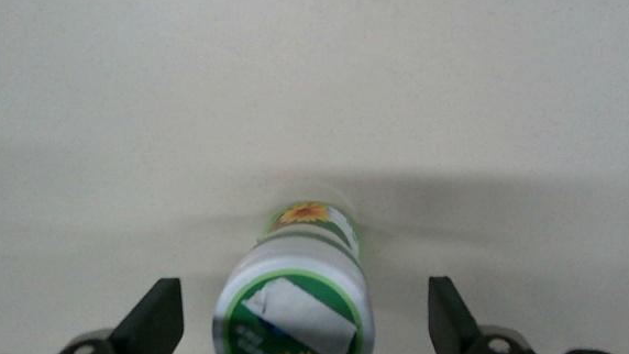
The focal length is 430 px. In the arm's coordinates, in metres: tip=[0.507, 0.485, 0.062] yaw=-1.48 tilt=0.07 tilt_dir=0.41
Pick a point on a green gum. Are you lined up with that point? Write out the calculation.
Green gum: pixel (298, 318)
Spot straight below the gripper: (307, 281)
Error right in the image: about -0.001 m
Error up in the image: about -0.002 m
Image right, in the arm's axes = (cos(yaw), sin(yaw)) = (cos(-1.48), sin(-1.48)) = (0.091, -0.996)
Image up, in the arm's axes = (-sin(yaw), cos(yaw)) = (0.996, 0.091)
Move = error right * image right + error up * image up = -0.001 * (0.091, -0.996) + (-0.002) * (0.996, 0.091) = (-0.002, 0.001) m
Goal = tip + move = (0.507, 0.485) + (-0.002, 0.001) = (0.505, 0.486) m
Length of the move = sqrt((-0.002)^2 + 0.001^2) = 0.002 m
Lined up (within 0.02 m)? 0.002 < 0.02, so yes
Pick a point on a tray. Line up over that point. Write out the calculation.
Tray: pixel (505, 69)
Spot straight below the gripper: (307, 281)
Error right in the image: about 0.096 m
Error up in the image: about 0.081 m
Image right, in the arm's axes = (cos(yaw), sin(yaw)) = (cos(-1.48), sin(-1.48)) = (0.091, -0.996)
Image up, in the arm's axes = (-sin(yaw), cos(yaw)) = (0.996, 0.091)
Move = error right * image right + error up * image up = 0.096 * (0.091, -0.996) + 0.081 * (0.996, 0.091) = (0.089, -0.088) m
Goal = tip + move = (0.507, 0.485) + (0.089, -0.088) = (0.596, 0.397) m
Length of the move = sqrt(0.089^2 + (-0.088)^2) = 0.125 m
Lined up already (within 0.02 m)? 0.125 >= 0.02, so no
